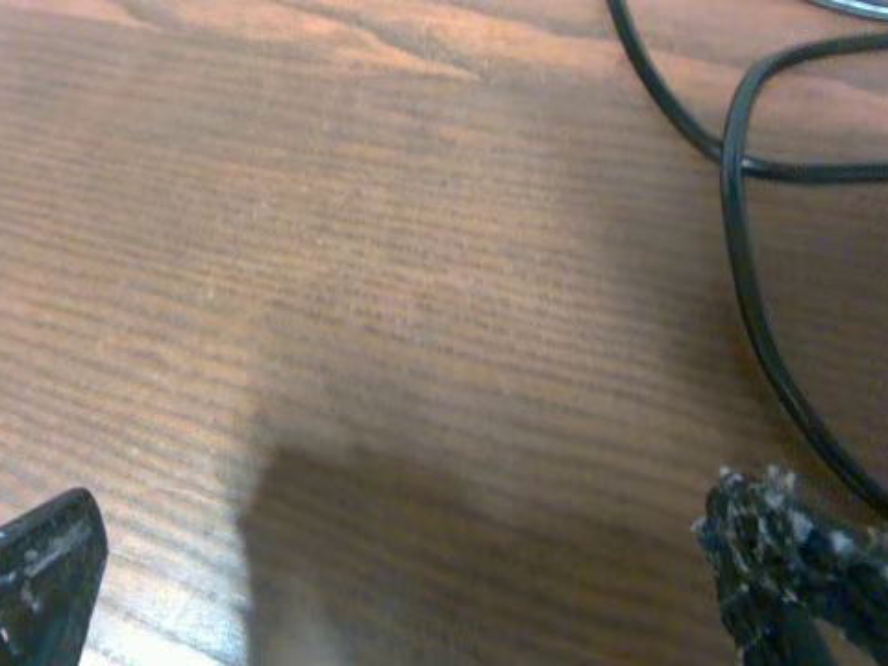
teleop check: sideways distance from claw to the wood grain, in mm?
Left by 31 millimetres.
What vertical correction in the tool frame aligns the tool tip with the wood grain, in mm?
Up by 25 millimetres.
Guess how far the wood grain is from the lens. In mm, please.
Around 149 millimetres.
